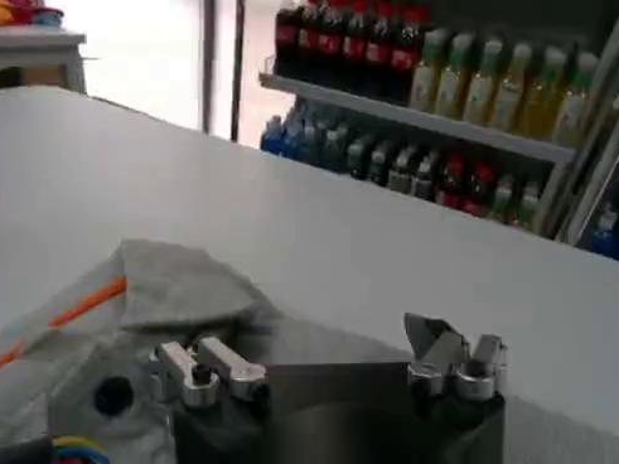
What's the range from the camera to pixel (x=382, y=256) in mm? 332
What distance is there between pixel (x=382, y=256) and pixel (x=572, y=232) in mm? 834
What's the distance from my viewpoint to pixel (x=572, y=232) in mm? 955
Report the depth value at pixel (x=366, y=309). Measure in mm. 274
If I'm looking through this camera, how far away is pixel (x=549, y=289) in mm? 324
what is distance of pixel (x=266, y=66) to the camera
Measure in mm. 1293
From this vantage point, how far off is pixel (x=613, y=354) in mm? 266
